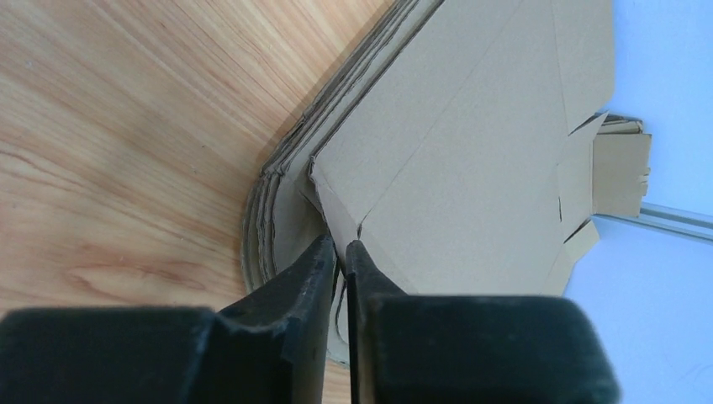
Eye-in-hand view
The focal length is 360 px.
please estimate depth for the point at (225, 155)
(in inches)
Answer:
Somewhere near 5.6 in.
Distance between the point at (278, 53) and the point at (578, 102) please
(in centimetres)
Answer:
About 34.5 cm, straight-line.
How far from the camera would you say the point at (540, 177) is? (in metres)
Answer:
0.372 m.
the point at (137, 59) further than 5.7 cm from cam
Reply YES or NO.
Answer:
YES
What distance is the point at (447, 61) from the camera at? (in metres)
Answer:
Looks like 0.209 m.
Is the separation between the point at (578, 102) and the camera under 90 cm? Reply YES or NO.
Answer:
YES
